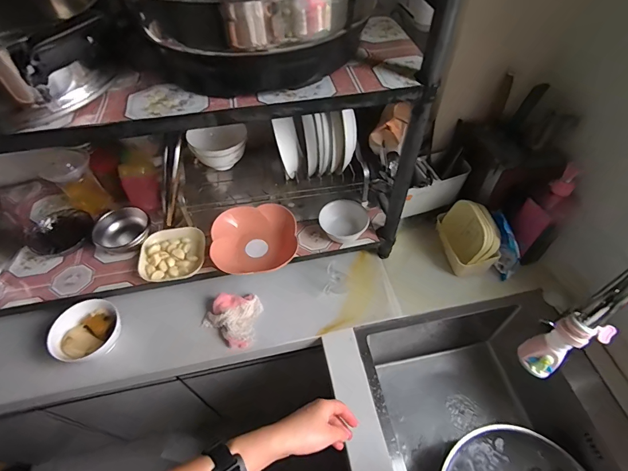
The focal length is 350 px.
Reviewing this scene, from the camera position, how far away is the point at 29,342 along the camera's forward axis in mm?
739

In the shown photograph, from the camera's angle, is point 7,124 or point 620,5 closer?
point 7,124

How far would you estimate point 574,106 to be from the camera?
0.707 m

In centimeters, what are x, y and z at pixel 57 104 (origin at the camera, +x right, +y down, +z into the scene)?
(-32.8, -16.7, 45.1)

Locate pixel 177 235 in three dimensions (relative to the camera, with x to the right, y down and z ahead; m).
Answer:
(-0.314, -0.001, 0.812)

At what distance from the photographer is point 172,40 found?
476 millimetres

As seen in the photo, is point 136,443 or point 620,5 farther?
point 136,443

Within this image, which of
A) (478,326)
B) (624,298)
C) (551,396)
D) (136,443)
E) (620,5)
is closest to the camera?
(624,298)

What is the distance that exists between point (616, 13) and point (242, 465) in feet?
3.157

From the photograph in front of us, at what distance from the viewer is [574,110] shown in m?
0.706

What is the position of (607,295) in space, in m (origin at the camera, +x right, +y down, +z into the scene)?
(0.370, 0.076, 0.446)

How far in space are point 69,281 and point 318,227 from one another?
1.799 feet

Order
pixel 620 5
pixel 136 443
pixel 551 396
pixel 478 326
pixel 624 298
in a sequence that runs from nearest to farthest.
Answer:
pixel 624 298 < pixel 620 5 < pixel 551 396 < pixel 478 326 < pixel 136 443

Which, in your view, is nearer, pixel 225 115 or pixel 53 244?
pixel 225 115

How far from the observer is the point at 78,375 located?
2.399 ft

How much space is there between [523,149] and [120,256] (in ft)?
3.019

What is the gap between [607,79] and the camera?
0.671 meters

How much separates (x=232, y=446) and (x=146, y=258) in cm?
48.7

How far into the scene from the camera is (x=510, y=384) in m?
0.860

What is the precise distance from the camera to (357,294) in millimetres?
834

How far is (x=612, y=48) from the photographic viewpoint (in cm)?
66.2

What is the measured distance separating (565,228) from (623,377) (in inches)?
14.66

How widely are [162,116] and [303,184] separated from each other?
447mm
